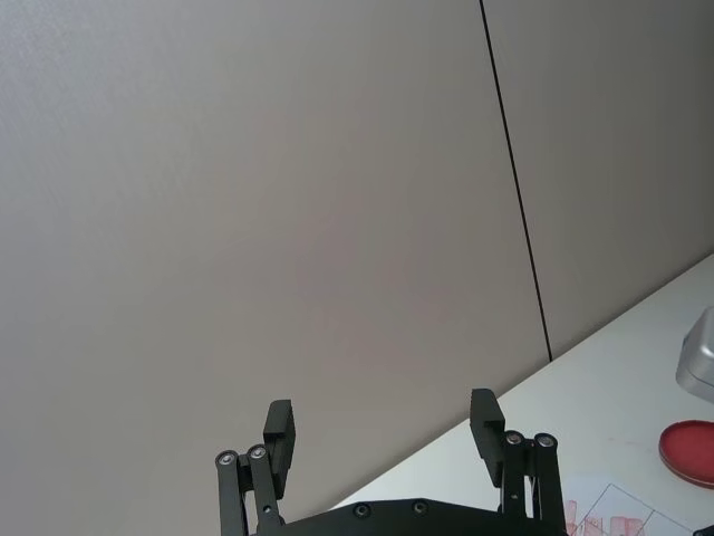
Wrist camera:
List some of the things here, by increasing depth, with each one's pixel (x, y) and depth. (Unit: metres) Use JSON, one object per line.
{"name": "white paper sheet", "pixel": [594, 505], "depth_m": 0.330}
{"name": "red shallow dish", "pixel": [686, 448], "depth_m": 0.358}

